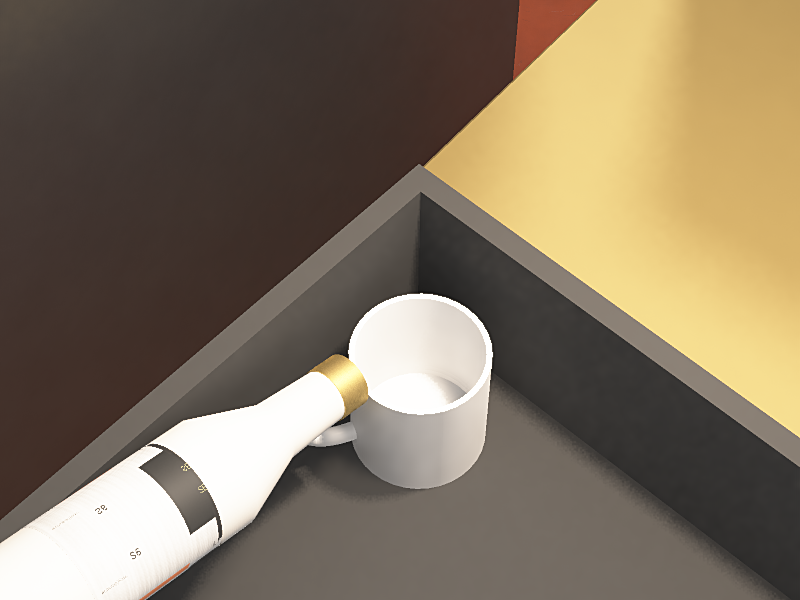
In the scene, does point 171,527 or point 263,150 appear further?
point 263,150

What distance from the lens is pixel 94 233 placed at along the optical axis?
121.4 cm

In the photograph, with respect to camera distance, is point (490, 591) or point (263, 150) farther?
point (263, 150)

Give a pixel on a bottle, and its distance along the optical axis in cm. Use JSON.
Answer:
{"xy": [174, 496], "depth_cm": 86.4}

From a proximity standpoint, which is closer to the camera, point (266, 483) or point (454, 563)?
point (266, 483)

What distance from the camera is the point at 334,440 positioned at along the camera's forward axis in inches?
39.92

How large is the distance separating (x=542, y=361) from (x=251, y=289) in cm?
47.7

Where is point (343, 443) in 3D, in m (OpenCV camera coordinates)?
(-0.032, 0.080, 1.038)

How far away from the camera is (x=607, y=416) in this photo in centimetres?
100.2

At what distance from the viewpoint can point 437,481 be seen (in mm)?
1018

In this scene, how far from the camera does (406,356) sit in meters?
1.044

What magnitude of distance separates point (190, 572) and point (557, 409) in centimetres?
22.1

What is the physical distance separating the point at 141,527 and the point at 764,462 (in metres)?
0.306

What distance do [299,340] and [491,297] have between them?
0.108 metres

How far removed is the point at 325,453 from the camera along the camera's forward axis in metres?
1.034

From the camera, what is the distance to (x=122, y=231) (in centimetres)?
124.2

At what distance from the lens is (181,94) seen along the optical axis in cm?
120.7

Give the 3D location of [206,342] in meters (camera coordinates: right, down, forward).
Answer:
(-0.149, 0.033, 1.436)
